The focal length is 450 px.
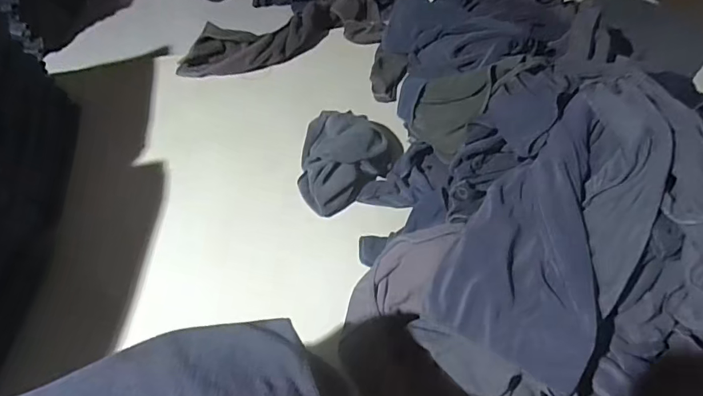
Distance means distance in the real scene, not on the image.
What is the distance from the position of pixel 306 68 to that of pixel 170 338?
0.773 m

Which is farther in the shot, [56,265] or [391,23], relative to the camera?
[391,23]

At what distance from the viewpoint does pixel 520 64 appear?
729 millimetres

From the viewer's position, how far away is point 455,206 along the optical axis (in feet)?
2.208

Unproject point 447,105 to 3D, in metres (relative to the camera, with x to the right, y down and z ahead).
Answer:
(0.161, -0.155, 0.753)

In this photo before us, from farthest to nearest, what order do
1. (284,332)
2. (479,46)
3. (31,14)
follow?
1. (31,14)
2. (479,46)
3. (284,332)

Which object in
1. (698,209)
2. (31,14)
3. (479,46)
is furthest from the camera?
(31,14)

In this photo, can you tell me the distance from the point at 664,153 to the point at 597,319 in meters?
0.209

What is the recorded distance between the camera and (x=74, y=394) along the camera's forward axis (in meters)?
0.364

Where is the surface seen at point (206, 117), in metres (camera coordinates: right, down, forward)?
(-0.298, -0.166, 0.929)

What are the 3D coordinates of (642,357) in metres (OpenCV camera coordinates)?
(0.345, 0.190, 0.536)

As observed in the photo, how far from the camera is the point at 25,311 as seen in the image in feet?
2.119

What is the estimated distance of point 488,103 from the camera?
716mm

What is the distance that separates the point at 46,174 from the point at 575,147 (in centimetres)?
80.4

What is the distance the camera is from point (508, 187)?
0.626 m

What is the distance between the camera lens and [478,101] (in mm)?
730

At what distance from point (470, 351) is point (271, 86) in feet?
2.347

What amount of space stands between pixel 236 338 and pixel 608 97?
0.552 m

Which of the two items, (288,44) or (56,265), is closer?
(56,265)

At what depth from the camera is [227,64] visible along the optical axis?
3.322 feet

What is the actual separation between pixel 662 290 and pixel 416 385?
32.3 cm

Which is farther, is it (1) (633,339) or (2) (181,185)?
(2) (181,185)

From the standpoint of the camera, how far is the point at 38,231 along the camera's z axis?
0.663 metres
